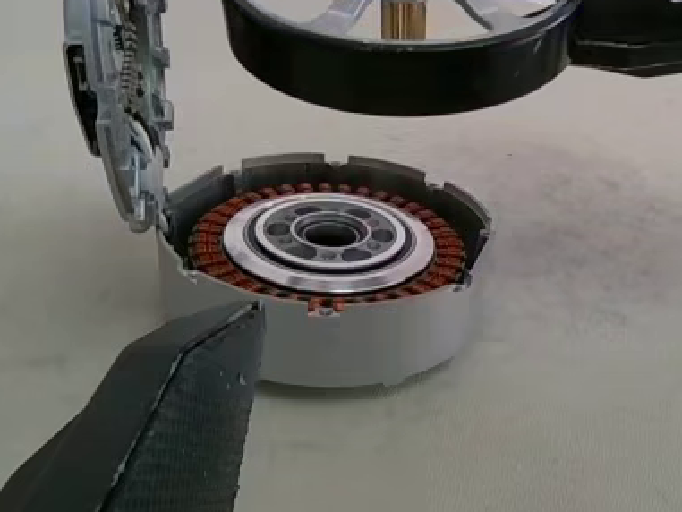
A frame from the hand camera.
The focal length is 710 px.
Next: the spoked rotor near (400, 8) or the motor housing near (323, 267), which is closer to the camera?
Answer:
spoked rotor
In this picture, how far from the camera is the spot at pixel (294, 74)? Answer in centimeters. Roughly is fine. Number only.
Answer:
13
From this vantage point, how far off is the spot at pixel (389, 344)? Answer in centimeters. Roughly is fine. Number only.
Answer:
19
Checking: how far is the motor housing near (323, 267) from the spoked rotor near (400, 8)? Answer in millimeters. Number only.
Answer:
74
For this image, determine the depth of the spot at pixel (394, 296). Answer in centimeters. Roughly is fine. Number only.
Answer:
19
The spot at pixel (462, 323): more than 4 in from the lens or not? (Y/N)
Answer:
Y
